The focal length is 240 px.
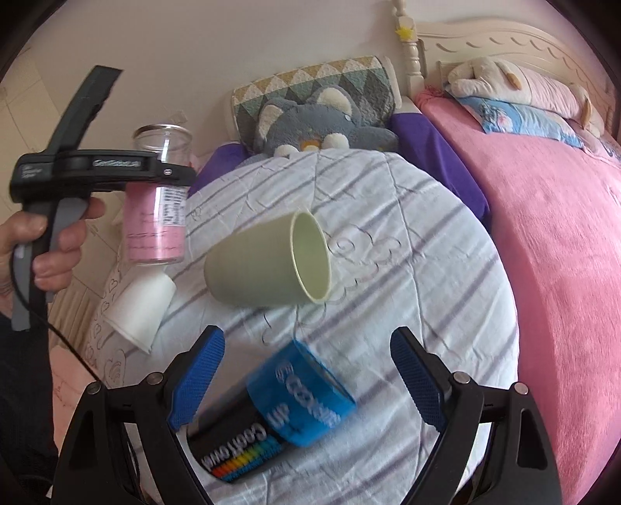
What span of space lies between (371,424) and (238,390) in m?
0.10

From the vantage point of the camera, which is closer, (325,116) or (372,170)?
(372,170)

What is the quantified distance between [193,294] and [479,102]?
1.04 metres

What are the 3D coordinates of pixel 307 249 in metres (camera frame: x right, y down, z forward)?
(0.001, -0.017, 0.229)

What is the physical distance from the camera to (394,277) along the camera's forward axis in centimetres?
20.8

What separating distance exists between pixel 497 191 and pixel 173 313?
0.68 m

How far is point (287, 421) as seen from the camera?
0.11 metres

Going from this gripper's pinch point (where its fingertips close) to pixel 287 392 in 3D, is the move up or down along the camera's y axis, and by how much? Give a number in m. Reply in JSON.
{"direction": "down", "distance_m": 0.033}

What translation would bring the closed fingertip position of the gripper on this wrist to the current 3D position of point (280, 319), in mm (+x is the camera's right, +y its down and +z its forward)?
(-25, 12, 89)

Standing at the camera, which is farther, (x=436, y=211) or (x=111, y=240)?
(x=111, y=240)

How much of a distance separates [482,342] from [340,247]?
0.545ft

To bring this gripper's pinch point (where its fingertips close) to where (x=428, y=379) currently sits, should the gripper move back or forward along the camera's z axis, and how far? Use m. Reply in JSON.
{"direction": "back", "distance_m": 0.058}

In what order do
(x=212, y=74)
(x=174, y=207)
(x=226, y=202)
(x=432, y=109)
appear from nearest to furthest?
(x=174, y=207), (x=226, y=202), (x=432, y=109), (x=212, y=74)

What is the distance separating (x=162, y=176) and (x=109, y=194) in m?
2.07

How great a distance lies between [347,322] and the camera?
19.7cm

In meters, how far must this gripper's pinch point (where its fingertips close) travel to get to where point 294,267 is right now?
0.05

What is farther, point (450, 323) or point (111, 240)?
point (111, 240)

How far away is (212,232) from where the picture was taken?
1.078 ft

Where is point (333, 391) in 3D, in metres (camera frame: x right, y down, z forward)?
(0.015, 0.069, 0.119)

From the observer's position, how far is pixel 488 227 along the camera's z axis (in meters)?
0.43

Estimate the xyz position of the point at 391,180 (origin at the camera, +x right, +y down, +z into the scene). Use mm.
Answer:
(111, -113, 285)

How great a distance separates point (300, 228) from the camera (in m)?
0.21

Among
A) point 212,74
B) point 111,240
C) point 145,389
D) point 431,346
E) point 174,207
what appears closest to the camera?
point 145,389

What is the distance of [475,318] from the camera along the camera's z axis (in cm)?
16.1

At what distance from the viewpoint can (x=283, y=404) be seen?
117mm

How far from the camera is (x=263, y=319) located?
22.3 cm

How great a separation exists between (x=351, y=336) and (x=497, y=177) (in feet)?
1.91
